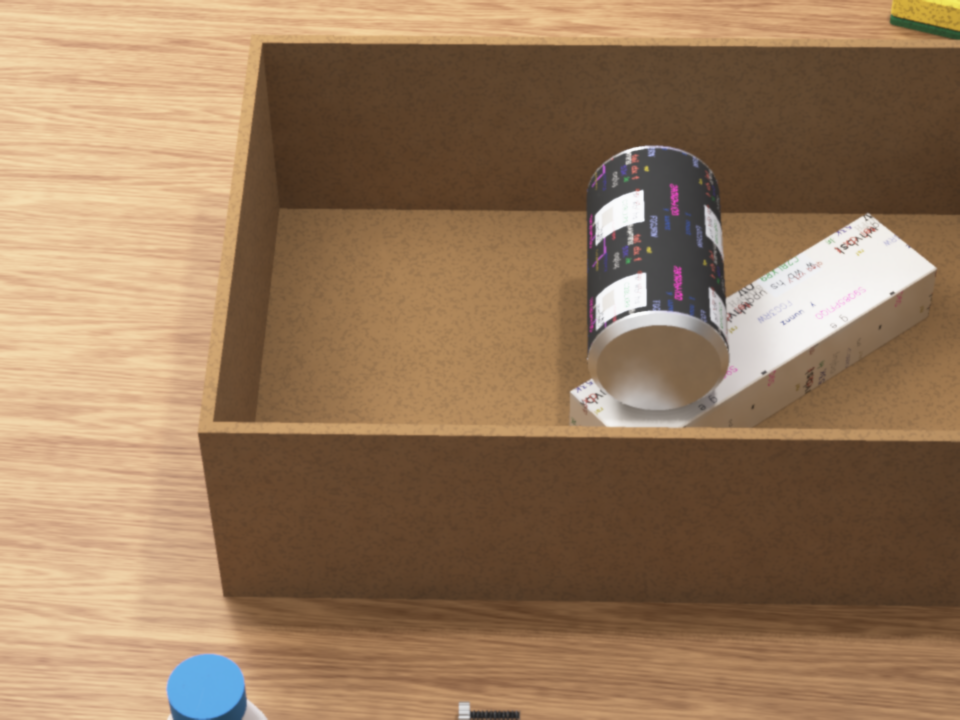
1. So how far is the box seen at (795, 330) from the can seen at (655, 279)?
approx. 0.101m
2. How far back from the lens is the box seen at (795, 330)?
approx. 1.177m
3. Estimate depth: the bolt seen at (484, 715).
approx. 1.070m
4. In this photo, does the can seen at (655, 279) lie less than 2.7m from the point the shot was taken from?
yes
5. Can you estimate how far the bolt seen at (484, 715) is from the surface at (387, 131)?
approx. 0.332m
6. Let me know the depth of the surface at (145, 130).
approx. 1.337m
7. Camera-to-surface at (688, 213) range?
approx. 1.147m
